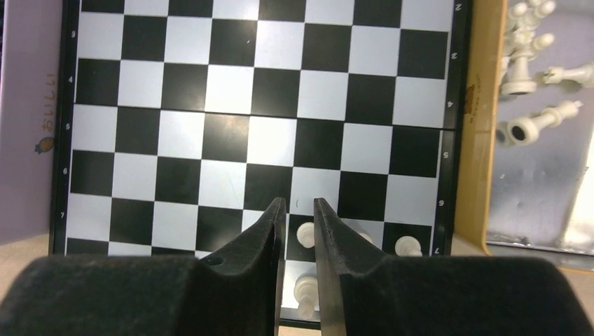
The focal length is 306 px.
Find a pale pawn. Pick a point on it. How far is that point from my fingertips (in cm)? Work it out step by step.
Where the fingertips would meet: at (299, 204), depth ≈ 15.0 cm
Pale pawn: at (306, 233), depth ≈ 20.0 cm
Ahead = object depth − fingertip depth = 20.0 − 15.0 = 5.0 cm
Right of the fingertips ≈ 0.4 cm
Down from the fingertips ≈ 2.5 cm
Straight-line distance = √(ahead² + right² + down²) = √(5.0² + 0.4² + 2.5²) = 5.6 cm
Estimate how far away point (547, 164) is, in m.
0.206
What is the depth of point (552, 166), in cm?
20.6
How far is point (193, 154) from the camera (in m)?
0.207
